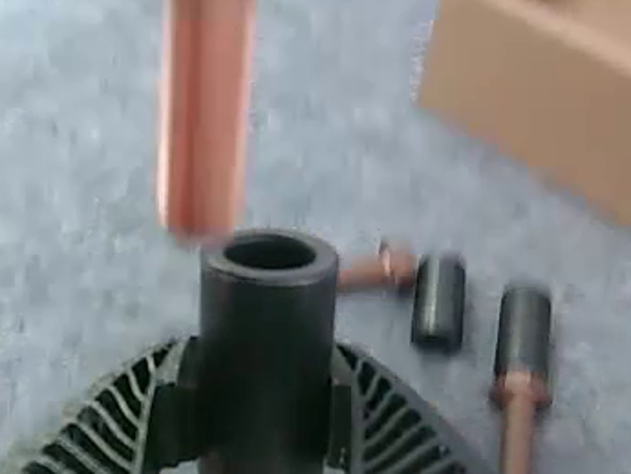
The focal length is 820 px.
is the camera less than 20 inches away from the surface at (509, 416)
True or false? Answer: true
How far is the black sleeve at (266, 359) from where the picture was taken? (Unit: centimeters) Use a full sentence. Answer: Seen from the camera, the black sleeve at (266, 359) lies at a depth of 11.9 centimeters.
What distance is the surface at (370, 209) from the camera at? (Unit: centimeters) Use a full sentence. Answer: The camera is separated from the surface at (370, 209) by 33.4 centimeters.
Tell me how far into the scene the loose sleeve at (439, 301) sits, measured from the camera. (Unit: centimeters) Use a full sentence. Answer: Looking through the camera, the loose sleeve at (439, 301) is about 28.8 centimeters away.
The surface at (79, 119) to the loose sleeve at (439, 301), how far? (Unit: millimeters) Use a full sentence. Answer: Taking depth into account, the surface at (79, 119) and the loose sleeve at (439, 301) are 172 millimeters apart.
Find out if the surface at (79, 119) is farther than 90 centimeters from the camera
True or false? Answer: false
